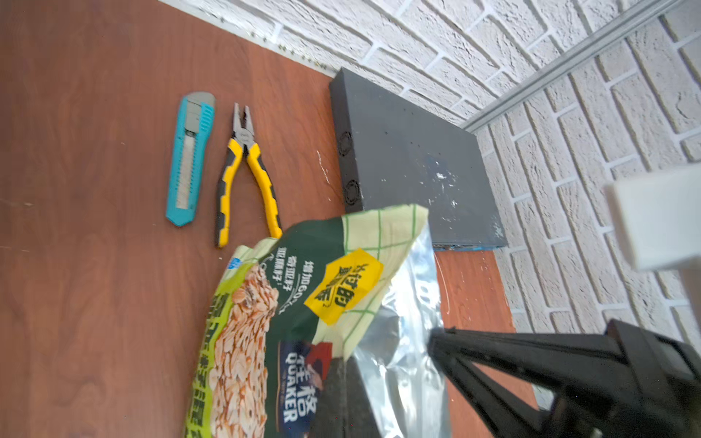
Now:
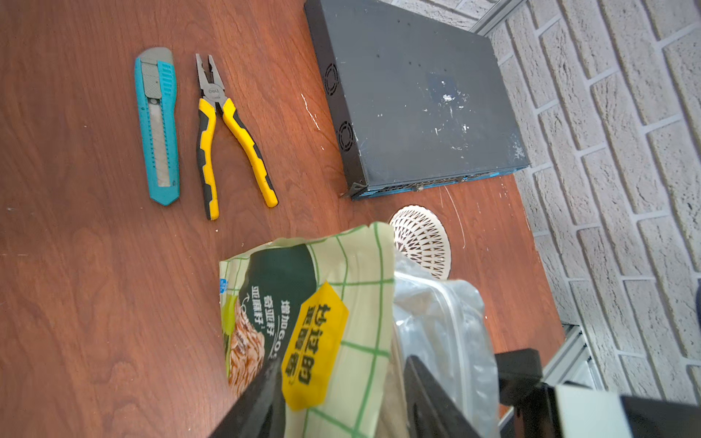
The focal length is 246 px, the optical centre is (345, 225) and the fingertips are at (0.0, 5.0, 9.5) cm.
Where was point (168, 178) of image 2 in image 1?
[187, 201]
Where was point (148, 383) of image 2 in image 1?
[113, 412]
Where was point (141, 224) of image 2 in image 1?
[150, 240]
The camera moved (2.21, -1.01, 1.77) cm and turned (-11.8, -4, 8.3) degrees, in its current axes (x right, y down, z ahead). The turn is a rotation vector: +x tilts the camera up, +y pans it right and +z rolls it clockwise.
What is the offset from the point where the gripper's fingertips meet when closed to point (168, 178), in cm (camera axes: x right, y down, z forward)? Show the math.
In image 1: (187, 201)
Lens distortion: small
Corrected for the turn = (187, 201) rotated by (11.8, 4, -8.3) degrees = (200, 173)
Parallax in x = 200 − 168 = 32 px
Pixels from centre = 200 − 345 = -145 px
Depth = (focal length × move right − pixels from centre × move ahead) ÷ parallax = (246 × 2.21 − (-145) × 1.77) ÷ 32 = (543.66 − (-256.65)) ÷ 32 = 800.31 ÷ 32 = 25.0 cm
Right of the camera ≈ -18.0 cm
Down from the camera ≈ -4.5 cm
From the fingertips = (right, down, depth) − fingertips = (-18.0, -4.5, 25.0) − (0.0, 5.0, 9.5) = (-18.0, -9.5, 15.5) cm
Between the fingers? no
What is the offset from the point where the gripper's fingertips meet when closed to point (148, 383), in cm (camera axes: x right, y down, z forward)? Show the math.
In image 1: (113, 412)
Lens distortion: small, but non-square pixels can throw off triangulation
Depth ≈ 21.8 cm
Right of the camera ≈ -17.5 cm
Down from the camera ≈ 13.1 cm
From the fingertips = (right, down, depth) − fingertips = (-17.5, 13.1, 21.8) − (0.0, 5.0, 9.5) = (-17.5, 8.1, 12.3) cm
Between the fingers? no
